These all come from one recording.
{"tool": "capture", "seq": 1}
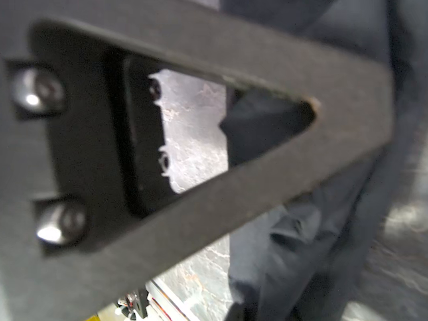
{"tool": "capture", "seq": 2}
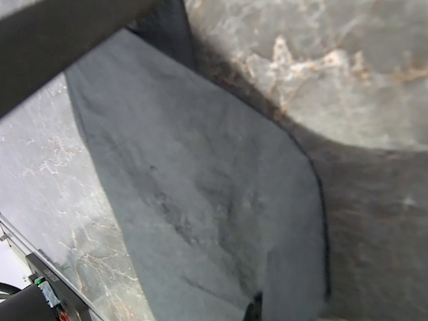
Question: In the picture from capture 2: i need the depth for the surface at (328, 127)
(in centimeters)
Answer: Roughly 5.8 cm.

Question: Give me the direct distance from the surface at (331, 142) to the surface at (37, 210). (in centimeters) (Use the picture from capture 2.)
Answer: About 34.6 cm, straight-line.

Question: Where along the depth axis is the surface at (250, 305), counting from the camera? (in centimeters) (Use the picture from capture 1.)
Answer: 9.8 cm.

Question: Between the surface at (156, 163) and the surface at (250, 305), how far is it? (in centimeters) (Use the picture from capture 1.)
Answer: I'd say 6.0 cm.

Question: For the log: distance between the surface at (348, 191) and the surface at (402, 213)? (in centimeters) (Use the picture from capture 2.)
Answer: My estimate is 1.2 cm.

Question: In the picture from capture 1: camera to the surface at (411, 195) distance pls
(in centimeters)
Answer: I'd say 6.7 cm.

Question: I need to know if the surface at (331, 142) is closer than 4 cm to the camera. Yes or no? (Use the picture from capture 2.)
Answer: no

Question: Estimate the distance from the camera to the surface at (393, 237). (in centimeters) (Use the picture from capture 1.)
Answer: 7.5 cm or so.

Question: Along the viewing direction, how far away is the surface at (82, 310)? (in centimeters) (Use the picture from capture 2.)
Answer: It's 32.7 cm away.

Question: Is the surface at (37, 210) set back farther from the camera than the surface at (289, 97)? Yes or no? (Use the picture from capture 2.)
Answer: yes

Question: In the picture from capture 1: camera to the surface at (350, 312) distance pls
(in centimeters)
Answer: 9.5 cm from the camera.

